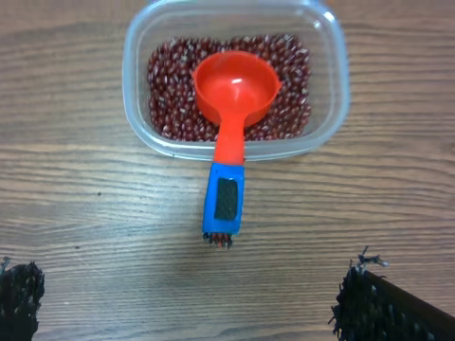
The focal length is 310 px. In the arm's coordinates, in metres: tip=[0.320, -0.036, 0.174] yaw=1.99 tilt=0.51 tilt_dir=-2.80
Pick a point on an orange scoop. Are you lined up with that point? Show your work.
Orange scoop: at (238, 85)
Spot straight below the gripper: (186, 223)
Offset right in the image ≈ 0.042 m
Offset up in the image ≈ 0.118 m
Image right, in the arm's axes = (cos(yaw), sin(yaw)) = (cos(1.99), sin(1.99)) = (-0.407, 0.913)
Image up, in the arm's axes = (-sin(yaw), cos(yaw)) = (-0.913, -0.407)
Move = offset right × image right + offset up × image up = 0.042 × (-0.407, 0.913) + 0.118 × (-0.913, -0.407) = (-0.125, -0.010) m
Target = tip + move = (0.320, -0.036) + (-0.125, -0.010) = (0.195, -0.046) m
Distance to move = √((-0.125)² + (-0.010)²) = 0.125 m
Lined up (within 0.02 m)? 0.125 ≥ 0.02, so no
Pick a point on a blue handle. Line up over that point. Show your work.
Blue handle: at (223, 205)
Spot straight below the gripper: (186, 223)
Offset right in the image ≈ 0.020 m
Offset up in the image ≈ 0.021 m
Image right, in the arm's axes = (cos(yaw), sin(yaw)) = (cos(1.99), sin(1.99)) = (-0.407, 0.913)
Image up, in the arm's axes = (-sin(yaw), cos(yaw)) = (-0.913, -0.407)
Move = offset right × image right + offset up × image up = 0.020 × (-0.407, 0.913) + 0.021 × (-0.913, -0.407) = (-0.027, 0.010) m
Target = tip + move = (0.320, -0.036) + (-0.027, 0.010) = (0.293, -0.026) m
Distance to move = √((-0.027)² + 0.010²) = 0.029 m
Lined up before moving (within 0.02 m)? 0.029 ≥ 0.02, so no
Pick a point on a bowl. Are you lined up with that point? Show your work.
Bowl: at (221, 19)
Spot straight below the gripper: (186, 223)
Offset right in the image ≈ 0.025 m
Offset up in the image ≈ 0.161 m
Image right, in the arm's axes = (cos(yaw), sin(yaw)) = (cos(1.99), sin(1.99)) = (-0.407, 0.913)
Image up, in the arm's axes = (-sin(yaw), cos(yaw)) = (-0.913, -0.407)
Move = offset right × image right + offset up × image up = 0.025 × (-0.407, 0.913) + 0.161 × (-0.913, -0.407) = (-0.157, -0.043) m
Target = tip + move = (0.320, -0.036) + (-0.157, -0.043) = (0.163, -0.079) m
Distance to move = √((-0.157)² + (-0.043)²) = 0.163 m
Lined up (within 0.02 m)? 0.163 ≥ 0.02, so no
